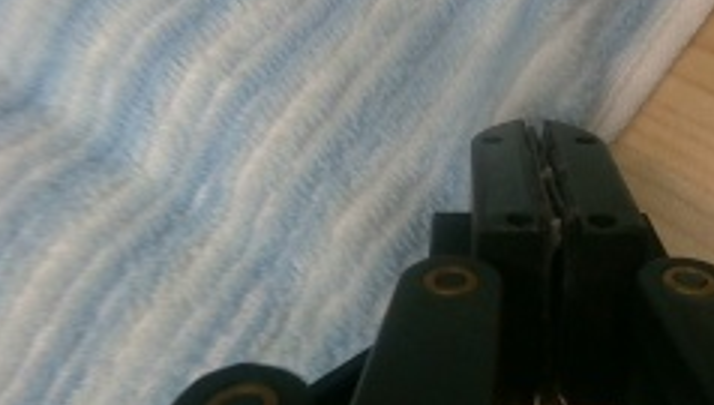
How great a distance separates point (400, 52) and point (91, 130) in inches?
2.28

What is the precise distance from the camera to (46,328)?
0.395 feet

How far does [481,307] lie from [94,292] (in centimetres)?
7.7

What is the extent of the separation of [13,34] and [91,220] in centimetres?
4.1

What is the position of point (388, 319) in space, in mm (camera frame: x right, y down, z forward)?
(3, 12, 68)

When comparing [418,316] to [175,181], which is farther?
[175,181]

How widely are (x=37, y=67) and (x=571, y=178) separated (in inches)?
4.02

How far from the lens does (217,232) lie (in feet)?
0.393

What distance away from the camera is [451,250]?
8.3 cm

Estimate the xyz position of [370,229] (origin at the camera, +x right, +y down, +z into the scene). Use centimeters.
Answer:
(0.3, 0.4, 10.8)

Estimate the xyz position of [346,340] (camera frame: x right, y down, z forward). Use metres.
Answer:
(-0.001, 0.020, 0.097)

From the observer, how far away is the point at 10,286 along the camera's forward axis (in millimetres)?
123

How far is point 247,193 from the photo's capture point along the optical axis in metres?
0.120

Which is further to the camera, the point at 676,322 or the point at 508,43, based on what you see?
the point at 508,43

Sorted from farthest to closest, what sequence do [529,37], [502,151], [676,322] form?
[529,37] > [502,151] > [676,322]

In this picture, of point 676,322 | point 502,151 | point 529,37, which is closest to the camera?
point 676,322

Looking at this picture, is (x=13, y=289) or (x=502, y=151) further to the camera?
(x=13, y=289)

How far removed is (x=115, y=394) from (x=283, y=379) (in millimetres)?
63

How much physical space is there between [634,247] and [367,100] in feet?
0.203

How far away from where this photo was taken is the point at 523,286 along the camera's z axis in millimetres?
77

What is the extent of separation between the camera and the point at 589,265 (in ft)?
0.239

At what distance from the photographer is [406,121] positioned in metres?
0.115

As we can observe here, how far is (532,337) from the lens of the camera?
79 millimetres
